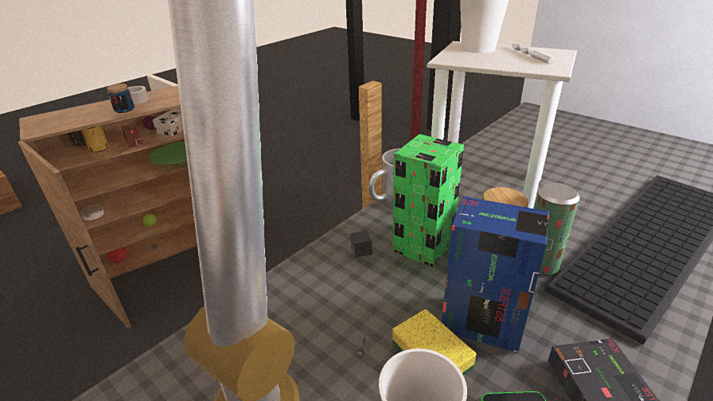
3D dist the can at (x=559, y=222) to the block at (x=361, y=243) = 29 cm
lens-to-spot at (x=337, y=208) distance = 242 cm
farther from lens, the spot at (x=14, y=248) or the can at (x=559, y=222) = the spot at (x=14, y=248)
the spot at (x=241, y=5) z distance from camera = 27 cm
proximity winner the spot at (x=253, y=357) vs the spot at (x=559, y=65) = the spot at (x=253, y=357)
